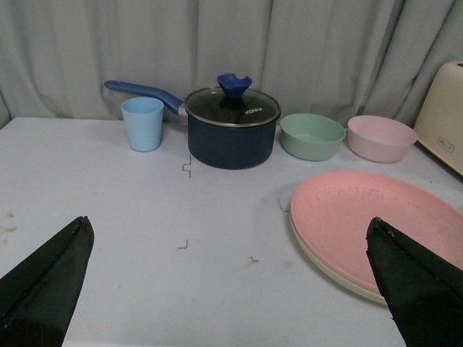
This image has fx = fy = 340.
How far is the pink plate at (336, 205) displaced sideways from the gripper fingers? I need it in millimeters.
205 mm right

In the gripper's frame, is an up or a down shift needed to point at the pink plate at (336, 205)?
down

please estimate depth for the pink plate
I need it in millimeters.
497 mm

